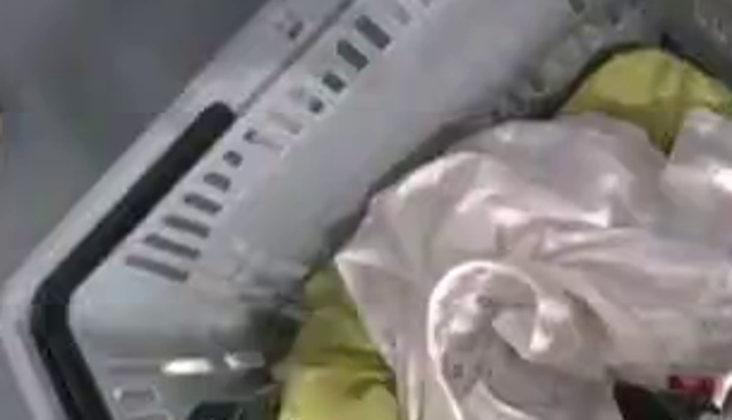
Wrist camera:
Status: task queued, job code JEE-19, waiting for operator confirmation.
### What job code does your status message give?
The job code is JEE-19.

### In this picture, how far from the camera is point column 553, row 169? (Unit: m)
Approximately 0.382m.

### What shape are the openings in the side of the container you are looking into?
Small rectangular slots

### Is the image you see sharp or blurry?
Blurry

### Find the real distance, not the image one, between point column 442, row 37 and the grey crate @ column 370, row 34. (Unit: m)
Approximately 0.039m.

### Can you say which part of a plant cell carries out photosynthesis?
The chloroplast

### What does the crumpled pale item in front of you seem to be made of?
Fabric

